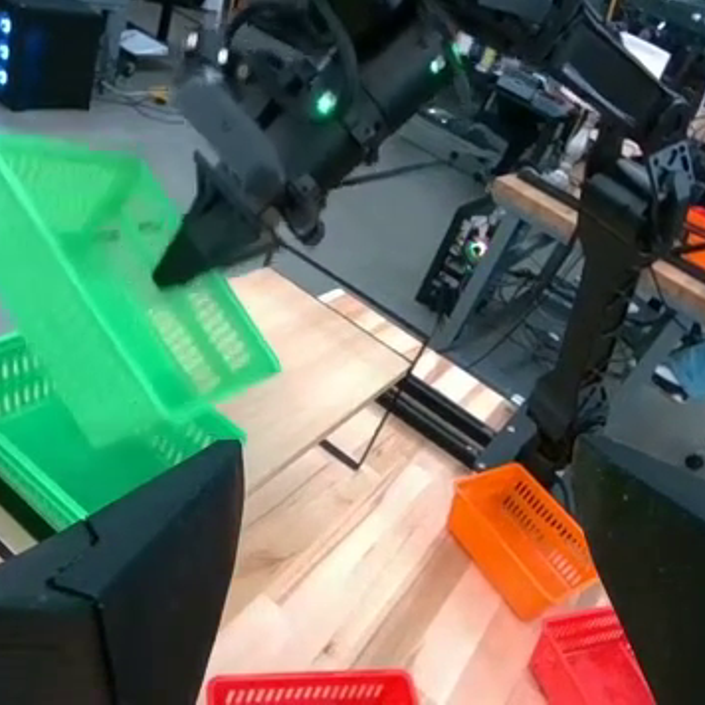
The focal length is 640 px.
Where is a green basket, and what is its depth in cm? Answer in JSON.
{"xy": [159, 347], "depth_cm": 38.2}
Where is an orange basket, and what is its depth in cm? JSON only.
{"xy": [486, 527], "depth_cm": 65.9}
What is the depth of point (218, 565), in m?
0.092
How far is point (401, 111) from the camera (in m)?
0.343
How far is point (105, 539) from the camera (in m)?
0.069
